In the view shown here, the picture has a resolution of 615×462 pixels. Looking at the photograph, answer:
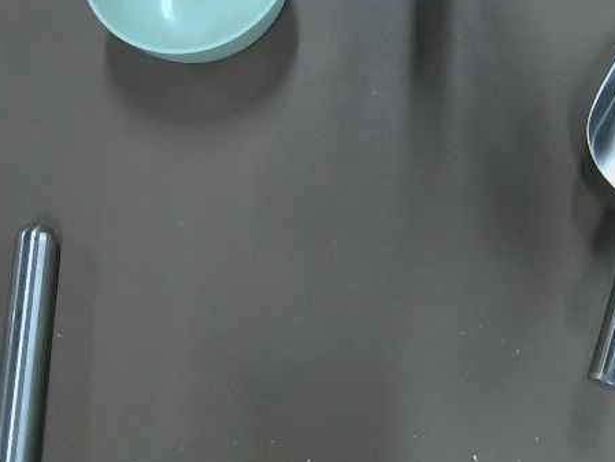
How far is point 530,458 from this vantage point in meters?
0.362

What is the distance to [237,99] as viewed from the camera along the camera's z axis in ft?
1.393

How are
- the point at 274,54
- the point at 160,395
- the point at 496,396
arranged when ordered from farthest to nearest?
the point at 274,54 > the point at 160,395 > the point at 496,396

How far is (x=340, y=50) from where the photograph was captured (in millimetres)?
420

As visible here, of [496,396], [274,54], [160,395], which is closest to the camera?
[496,396]

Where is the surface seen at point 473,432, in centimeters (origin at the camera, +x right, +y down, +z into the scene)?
(9.6, 11.7, 36.9)

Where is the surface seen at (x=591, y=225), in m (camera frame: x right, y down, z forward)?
(0.172, -0.003, 0.378)

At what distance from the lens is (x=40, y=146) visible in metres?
0.439

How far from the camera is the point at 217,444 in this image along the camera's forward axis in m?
0.389

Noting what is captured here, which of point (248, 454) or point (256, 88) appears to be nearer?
point (248, 454)

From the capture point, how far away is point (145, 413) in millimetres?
398

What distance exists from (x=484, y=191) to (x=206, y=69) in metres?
0.203

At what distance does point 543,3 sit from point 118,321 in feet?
1.129

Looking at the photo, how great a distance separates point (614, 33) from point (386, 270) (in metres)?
0.213

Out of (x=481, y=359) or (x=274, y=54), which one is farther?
(x=274, y=54)

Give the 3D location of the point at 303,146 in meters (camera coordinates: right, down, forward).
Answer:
(-0.003, -0.056, 0.413)

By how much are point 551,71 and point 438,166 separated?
96 mm

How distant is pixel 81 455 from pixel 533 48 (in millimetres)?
383

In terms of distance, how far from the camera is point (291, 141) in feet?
1.359

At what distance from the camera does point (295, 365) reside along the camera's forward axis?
0.390 metres

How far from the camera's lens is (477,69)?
40.4 cm

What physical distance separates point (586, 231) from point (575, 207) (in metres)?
0.016
